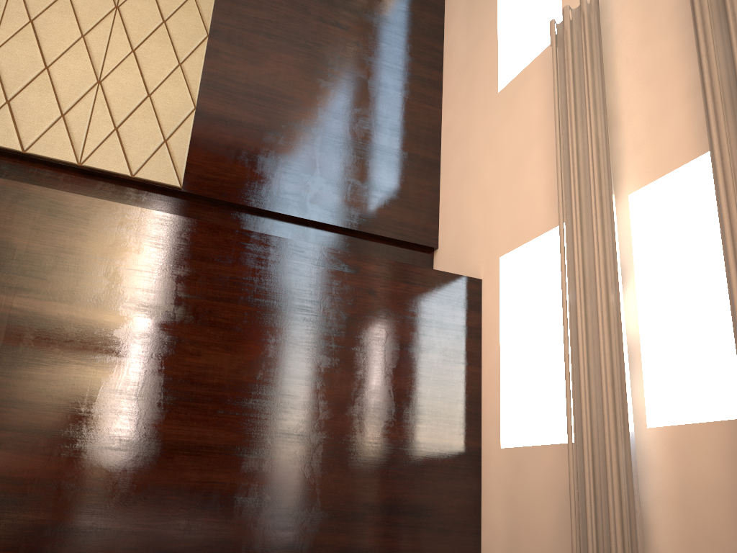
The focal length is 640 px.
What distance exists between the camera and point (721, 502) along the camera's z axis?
2252 millimetres

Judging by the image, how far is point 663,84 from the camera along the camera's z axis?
289 centimetres

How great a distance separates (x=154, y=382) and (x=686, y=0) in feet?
9.96

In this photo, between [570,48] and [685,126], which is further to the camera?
[570,48]

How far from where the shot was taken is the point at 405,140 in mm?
4867

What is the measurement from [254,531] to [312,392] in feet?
2.43

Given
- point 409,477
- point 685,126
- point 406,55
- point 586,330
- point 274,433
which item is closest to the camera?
point 685,126

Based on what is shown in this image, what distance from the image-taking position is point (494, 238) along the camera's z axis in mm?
4006

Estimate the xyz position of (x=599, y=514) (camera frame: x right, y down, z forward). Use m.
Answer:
(0.98, 1.00, 2.70)

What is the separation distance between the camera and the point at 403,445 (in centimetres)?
352

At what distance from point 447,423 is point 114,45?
317 centimetres

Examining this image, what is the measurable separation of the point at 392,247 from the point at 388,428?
1.53 meters

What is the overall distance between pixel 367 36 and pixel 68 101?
2.29 meters

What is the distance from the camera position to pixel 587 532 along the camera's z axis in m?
2.68

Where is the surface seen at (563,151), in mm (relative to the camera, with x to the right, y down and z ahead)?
(1041, -665, 3400)

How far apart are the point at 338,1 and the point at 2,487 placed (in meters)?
4.02

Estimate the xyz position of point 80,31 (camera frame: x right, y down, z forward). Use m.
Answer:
(-1.83, -1.56, 4.07)

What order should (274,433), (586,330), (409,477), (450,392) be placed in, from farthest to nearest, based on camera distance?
(450,392)
(409,477)
(274,433)
(586,330)

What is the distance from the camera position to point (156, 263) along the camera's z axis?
10.7 ft

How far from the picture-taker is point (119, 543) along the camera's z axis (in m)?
2.86

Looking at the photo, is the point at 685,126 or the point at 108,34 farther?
the point at 108,34

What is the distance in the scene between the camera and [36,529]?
2.75 m

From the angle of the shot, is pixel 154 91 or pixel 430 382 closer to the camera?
pixel 430 382
